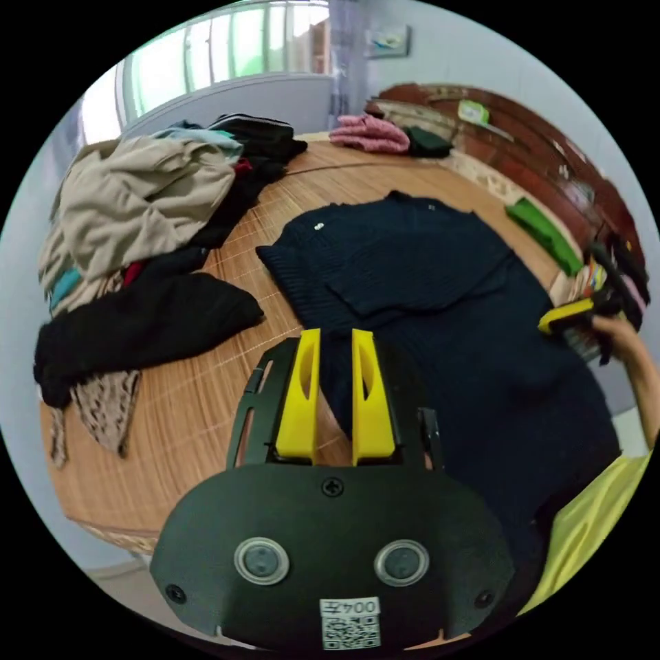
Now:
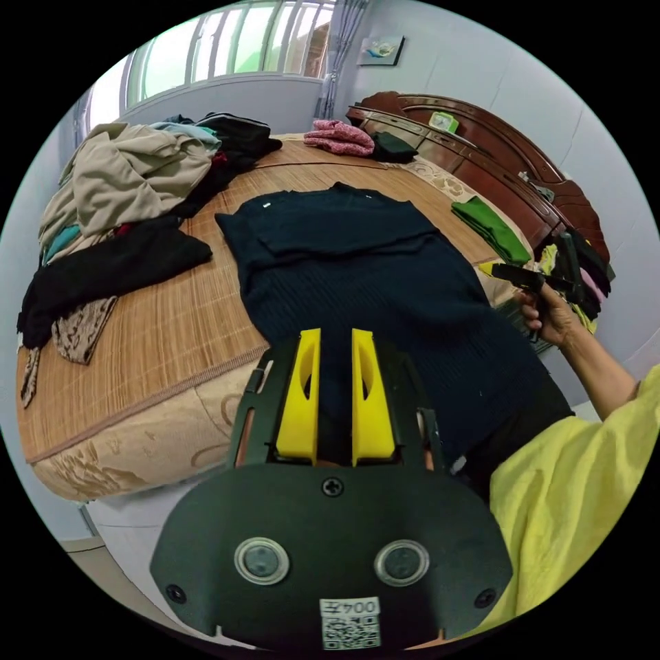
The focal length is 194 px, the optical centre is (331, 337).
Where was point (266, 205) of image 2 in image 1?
[318, 228]
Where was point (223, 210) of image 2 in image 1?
[261, 236]
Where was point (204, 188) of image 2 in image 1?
[230, 206]
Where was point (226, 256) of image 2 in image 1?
[283, 312]
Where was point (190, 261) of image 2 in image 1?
[233, 326]
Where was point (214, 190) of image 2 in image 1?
[243, 208]
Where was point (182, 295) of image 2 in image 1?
[233, 381]
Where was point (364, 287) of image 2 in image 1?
[473, 356]
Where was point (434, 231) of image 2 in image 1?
[510, 253]
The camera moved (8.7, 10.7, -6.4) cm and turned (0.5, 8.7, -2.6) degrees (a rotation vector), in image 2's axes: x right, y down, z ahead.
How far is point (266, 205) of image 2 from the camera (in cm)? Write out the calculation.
In image 1: (318, 228)
Lens distortion: too large to triangulate
Depth by eye ~ 35.9 cm
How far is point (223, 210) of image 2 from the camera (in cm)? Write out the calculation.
In image 1: (261, 236)
Lens distortion: too large to triangulate
Depth by eye ~ 35.5 cm
